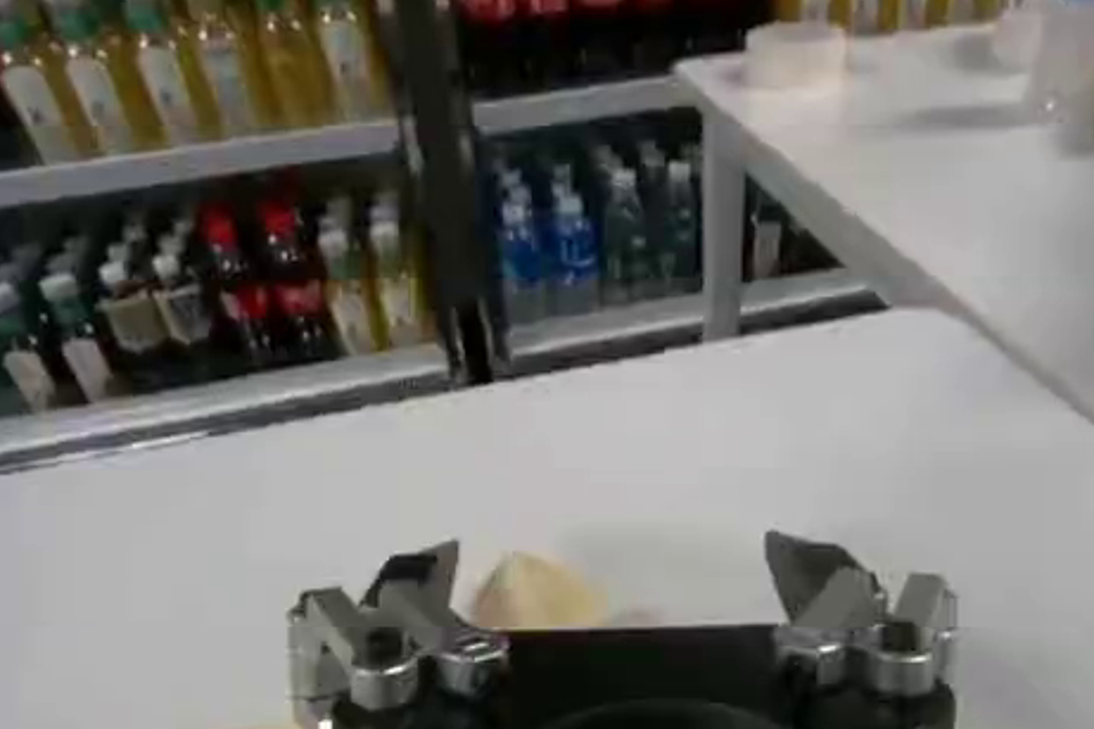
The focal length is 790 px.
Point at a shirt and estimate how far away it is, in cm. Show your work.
Position in the image: (530, 590)
Endpoints: (478, 590), (596, 590)
Size in pixels = 596 - 478 = 118 px
Physical size ~ 3.9 cm
Distance = focal length * physical size / size in pixels = 790 * 3.9 / 118 = 26.1 cm
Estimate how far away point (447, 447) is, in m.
0.336
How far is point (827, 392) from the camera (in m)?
0.351
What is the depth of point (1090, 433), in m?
0.318
